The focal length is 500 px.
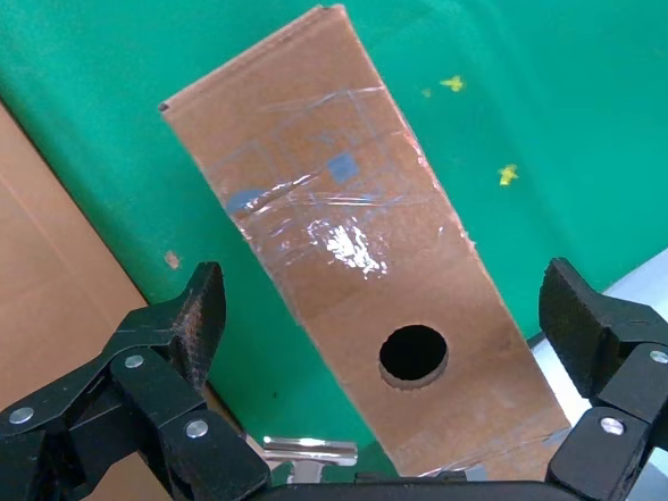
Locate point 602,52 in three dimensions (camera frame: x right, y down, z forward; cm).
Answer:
(19.2, -14.2, 34.5)

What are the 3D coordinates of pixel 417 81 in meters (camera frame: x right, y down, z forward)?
(0.056, -0.114, 0.331)

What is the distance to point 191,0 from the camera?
0.984 ft

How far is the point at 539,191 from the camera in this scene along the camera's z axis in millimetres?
364

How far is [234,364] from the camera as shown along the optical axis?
0.362 metres

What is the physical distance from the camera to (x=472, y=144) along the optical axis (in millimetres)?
348

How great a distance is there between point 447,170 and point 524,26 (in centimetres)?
11.0

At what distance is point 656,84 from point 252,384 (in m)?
0.374

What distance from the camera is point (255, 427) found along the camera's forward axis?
37.7cm

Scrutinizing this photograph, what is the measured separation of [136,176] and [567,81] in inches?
11.95

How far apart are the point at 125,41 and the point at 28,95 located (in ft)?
0.217

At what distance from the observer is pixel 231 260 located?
34.3cm

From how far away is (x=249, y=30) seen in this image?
0.309 metres

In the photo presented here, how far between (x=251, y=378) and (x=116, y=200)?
0.156 metres

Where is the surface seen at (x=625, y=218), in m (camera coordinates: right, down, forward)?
(0.230, -0.025, 0.381)

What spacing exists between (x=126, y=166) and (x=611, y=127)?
0.344m

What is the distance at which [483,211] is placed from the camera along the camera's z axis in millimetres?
361

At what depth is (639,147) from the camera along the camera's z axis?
368 mm
